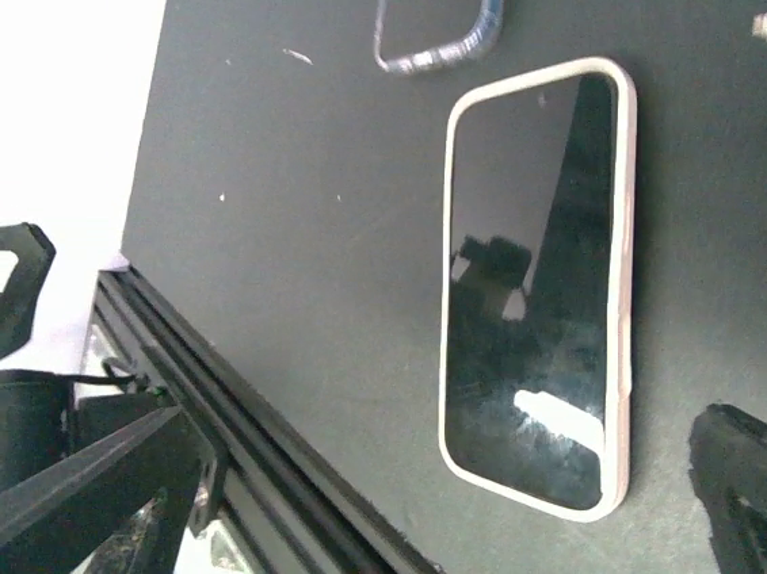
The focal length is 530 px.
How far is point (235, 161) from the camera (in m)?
0.406
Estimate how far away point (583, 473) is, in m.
0.173
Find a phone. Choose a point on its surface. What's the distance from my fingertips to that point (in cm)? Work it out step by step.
Where the fingertips would meet: at (443, 435), depth ≈ 9.6 cm
Phone: at (540, 146), depth ≈ 19.1 cm
Forward = object depth − fingertip depth = 19.1 − 9.6 = 9.5 cm
Right of the fingertips ≈ 3.8 cm
Down from the fingertips ≈ -7.1 cm
Distance = √(forward² + right² + down²) = √(9.5² + 3.8² + (-7.1)²) = 12.5 cm
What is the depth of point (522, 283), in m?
0.192
